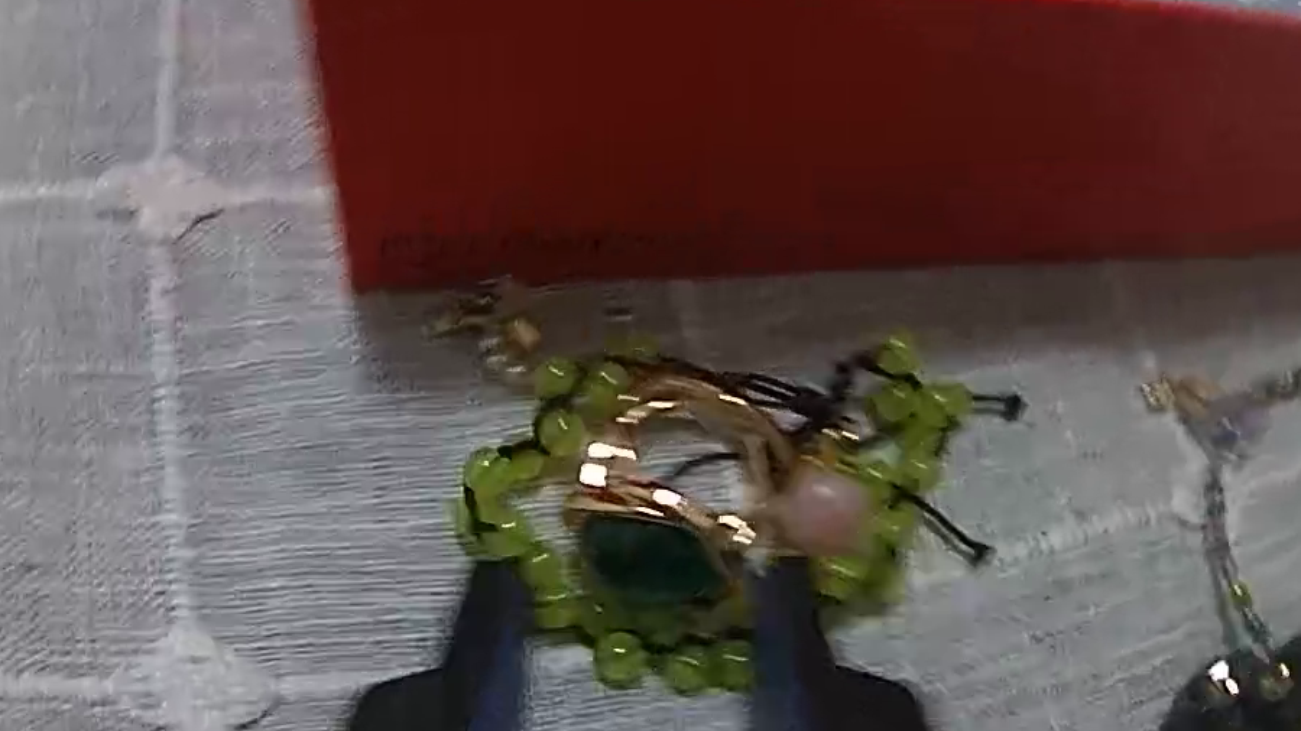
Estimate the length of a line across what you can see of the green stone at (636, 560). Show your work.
Actual size ≈ 1.6 cm
Edges: (581, 555), (720, 568)
Size in the image = √((720 - 581)² + (568 - 555)²) = 140 px
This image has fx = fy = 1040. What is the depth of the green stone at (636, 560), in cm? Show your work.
Depth = focal length · actual size / size in the image = 1040 · 1.6 / 140 = 11.9 cm
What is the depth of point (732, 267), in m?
0.137
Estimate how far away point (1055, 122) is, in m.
0.118
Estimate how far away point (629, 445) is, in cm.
12.5
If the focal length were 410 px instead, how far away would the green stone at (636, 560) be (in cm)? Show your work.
Depth = focal length · actual size / size in the image = 410 · 1.6 / 140 = 4.7 cm
